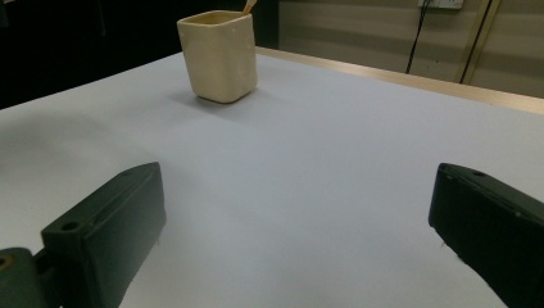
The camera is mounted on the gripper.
Question: Give me the difference in range between the surface at (359, 48) and the surface at (279, 273), the first being farther. Round it.
Answer: 52 in

Question: What is the Euclidean distance between the surface at (362, 30) and the surface at (279, 273)? Round it.
Answer: 61 in

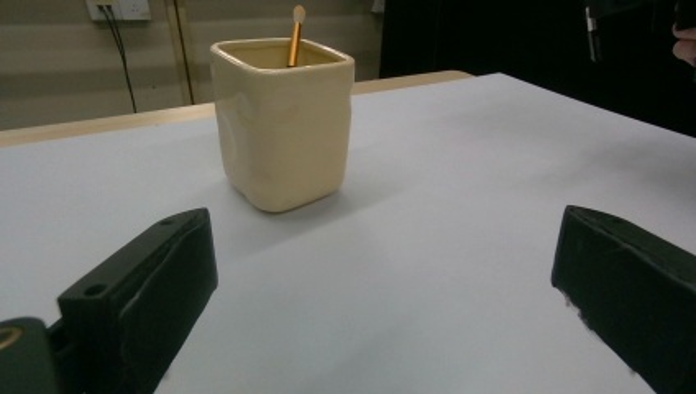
Question: Give me the difference in range between the surface at (642, 191) and the surface at (189, 378), the first being farther. Round it.
Answer: 7 in

Question: What is the Euclidean distance between the surface at (189, 378) and the surface at (224, 54)? Round it.
Answer: 7 in

